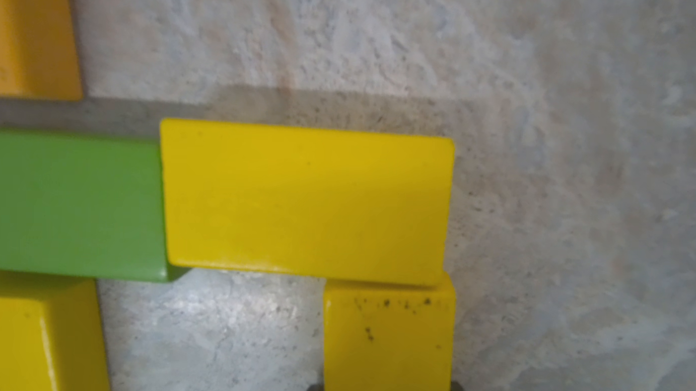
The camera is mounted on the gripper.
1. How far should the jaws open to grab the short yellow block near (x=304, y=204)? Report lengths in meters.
Looks like 0.030 meters.
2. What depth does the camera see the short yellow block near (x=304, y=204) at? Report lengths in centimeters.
Its depth is about 7.1 centimeters.
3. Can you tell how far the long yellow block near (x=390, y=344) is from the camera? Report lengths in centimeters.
Its depth is about 7.8 centimeters.
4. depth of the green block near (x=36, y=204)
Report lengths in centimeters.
Approximately 7.4 centimeters.
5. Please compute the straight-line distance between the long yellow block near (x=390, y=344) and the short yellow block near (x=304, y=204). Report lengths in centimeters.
My estimate is 3.6 centimeters.
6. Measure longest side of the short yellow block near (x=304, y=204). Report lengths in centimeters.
Estimated 6.0 centimeters.
